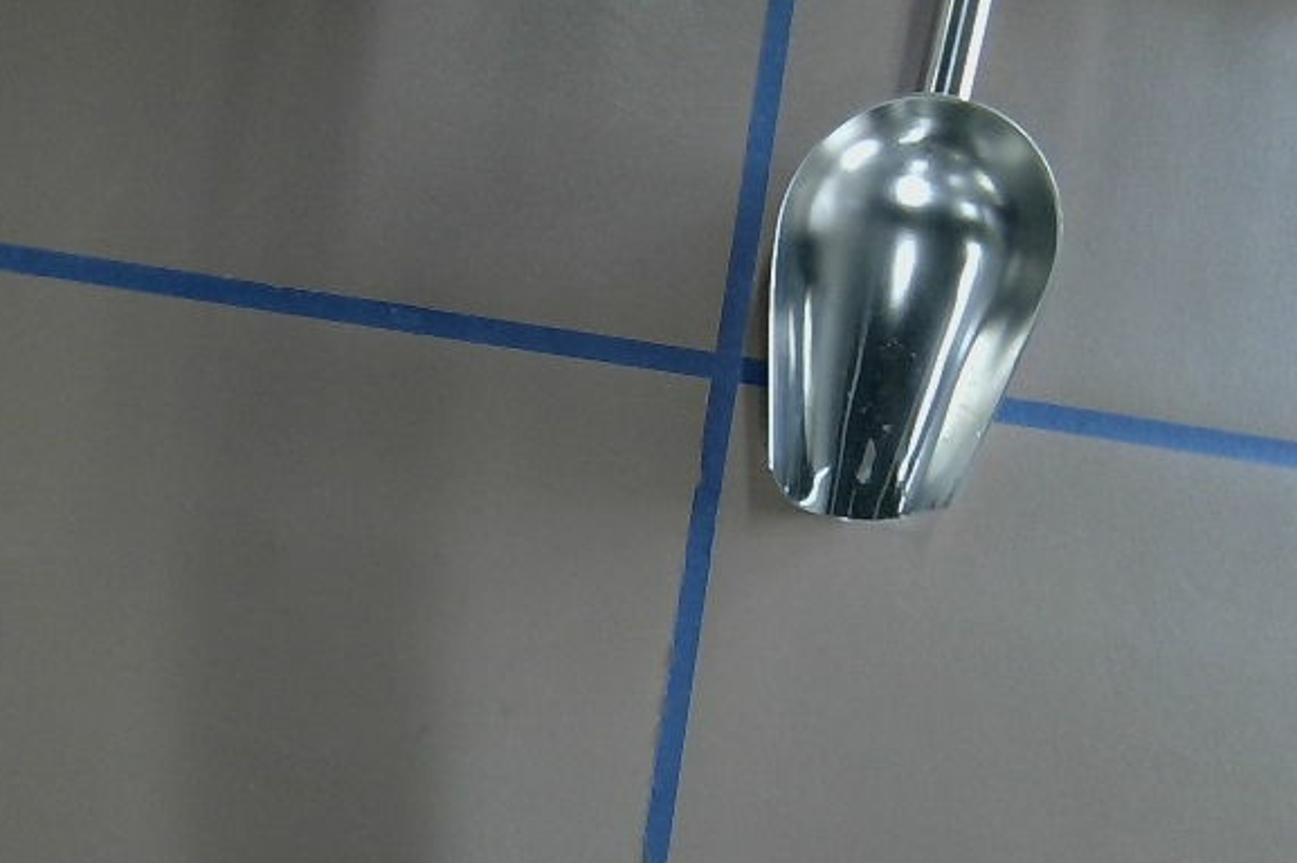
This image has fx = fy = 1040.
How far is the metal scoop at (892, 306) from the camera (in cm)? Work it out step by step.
Real size ≈ 18.8 cm
Opposite edges: (824, 513), (981, 42)
Size in pixels = √((981 − 824)² + (513 − 42)²) = 496 px
Distance from the camera = focal length × real size / size in pixels = 1040 × 18.8 / 496 = 39.4 cm
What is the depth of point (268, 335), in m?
0.385
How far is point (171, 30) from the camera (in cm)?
38.3
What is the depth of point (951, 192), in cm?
36.0
